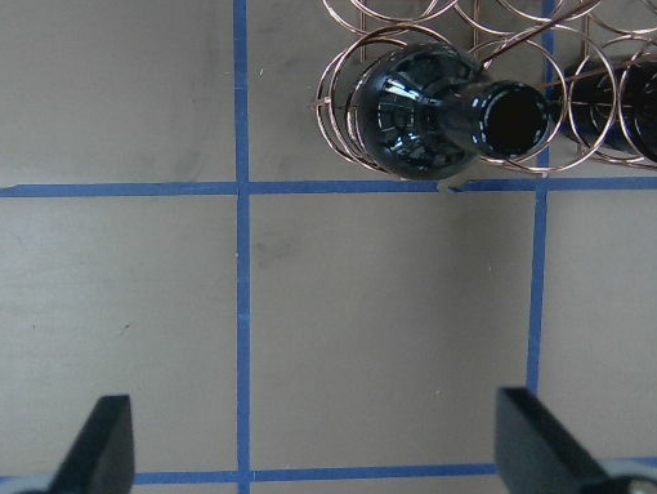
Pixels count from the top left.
In this image, the bottle @ [427, 112] sits on the gripper's right.
The forward offset of the bottle @ [427, 112] from the gripper's fingertips along the tool axis is 12.6 centimeters.
